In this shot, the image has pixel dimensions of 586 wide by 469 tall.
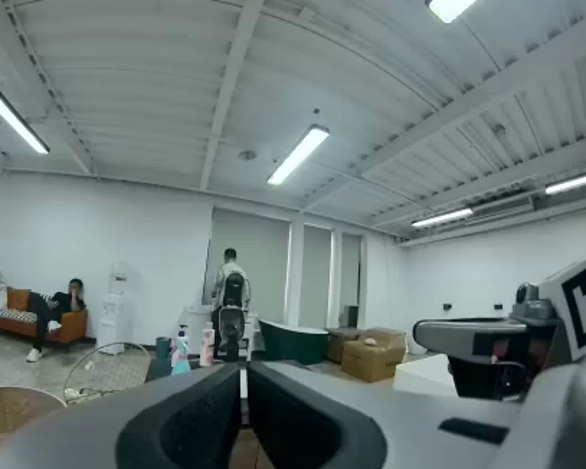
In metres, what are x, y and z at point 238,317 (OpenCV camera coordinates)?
(-0.613, 0.974, 2.372)

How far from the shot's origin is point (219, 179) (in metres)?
3.261

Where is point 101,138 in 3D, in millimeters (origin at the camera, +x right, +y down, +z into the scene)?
(-2327, -1303, 1966)

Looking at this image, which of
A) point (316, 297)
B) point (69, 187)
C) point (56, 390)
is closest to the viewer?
point (56, 390)

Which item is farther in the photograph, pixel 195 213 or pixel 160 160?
pixel 195 213

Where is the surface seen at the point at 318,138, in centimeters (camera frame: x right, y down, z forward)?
(25.7, -87.0, 195.9)

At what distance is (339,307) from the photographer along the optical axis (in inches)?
168.22

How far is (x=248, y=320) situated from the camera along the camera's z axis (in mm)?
2885

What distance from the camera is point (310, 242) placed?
13.801 feet

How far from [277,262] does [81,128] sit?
11.702 ft

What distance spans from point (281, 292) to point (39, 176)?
4.725m

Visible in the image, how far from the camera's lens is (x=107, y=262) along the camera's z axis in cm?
243.2

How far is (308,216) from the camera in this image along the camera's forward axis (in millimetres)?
4261

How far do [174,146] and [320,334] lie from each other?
3434 millimetres

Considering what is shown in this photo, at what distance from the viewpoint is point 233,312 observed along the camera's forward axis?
233.9 cm

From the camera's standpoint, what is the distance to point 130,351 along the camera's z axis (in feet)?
7.339

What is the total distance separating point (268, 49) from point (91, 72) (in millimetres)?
1527

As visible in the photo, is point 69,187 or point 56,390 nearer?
point 56,390

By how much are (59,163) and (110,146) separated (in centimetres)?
121.0

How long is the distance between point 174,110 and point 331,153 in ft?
6.099

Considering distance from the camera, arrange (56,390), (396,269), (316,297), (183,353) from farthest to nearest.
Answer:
(396,269), (316,297), (56,390), (183,353)

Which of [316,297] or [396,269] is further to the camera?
[396,269]

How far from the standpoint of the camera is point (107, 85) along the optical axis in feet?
4.299
